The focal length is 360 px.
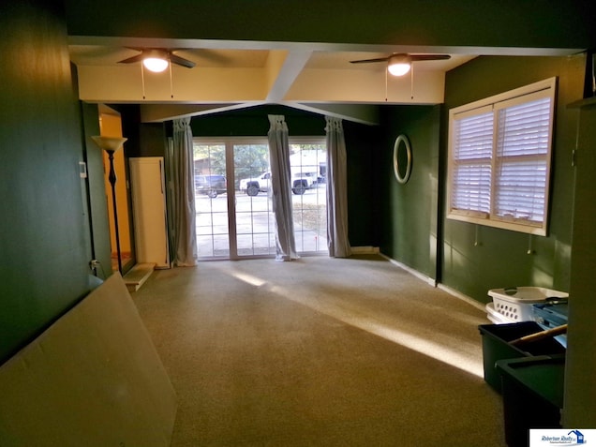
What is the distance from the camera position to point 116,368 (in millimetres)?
1705

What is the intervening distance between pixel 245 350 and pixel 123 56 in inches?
116

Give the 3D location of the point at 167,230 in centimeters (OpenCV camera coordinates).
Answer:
(-203, 12, 557)

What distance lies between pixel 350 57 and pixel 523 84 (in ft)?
5.08

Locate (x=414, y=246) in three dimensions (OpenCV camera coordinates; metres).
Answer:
(1.65, 0.33, 5.07)

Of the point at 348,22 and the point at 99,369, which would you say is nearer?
the point at 99,369

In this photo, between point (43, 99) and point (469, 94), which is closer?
point (43, 99)

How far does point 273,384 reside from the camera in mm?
2385

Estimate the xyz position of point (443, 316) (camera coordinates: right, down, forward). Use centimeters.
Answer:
(141, 90, 347)

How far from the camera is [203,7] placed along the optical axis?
1859mm

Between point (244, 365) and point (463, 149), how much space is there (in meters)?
3.14

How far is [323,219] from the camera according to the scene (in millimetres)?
6289

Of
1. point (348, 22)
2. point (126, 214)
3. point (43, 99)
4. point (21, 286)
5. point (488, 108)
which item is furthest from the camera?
point (126, 214)

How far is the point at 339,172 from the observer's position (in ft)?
19.5

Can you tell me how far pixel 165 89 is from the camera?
383cm

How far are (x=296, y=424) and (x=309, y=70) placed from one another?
3426 millimetres

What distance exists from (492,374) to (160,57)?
133 inches

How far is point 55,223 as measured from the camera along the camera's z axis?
1.54 metres

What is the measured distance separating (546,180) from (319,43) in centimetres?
213

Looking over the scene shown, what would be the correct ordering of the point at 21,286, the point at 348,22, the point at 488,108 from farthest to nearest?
the point at 488,108
the point at 348,22
the point at 21,286

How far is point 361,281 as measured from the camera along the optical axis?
473 centimetres

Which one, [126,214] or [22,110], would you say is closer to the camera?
[22,110]

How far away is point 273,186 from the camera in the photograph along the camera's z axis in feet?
18.9
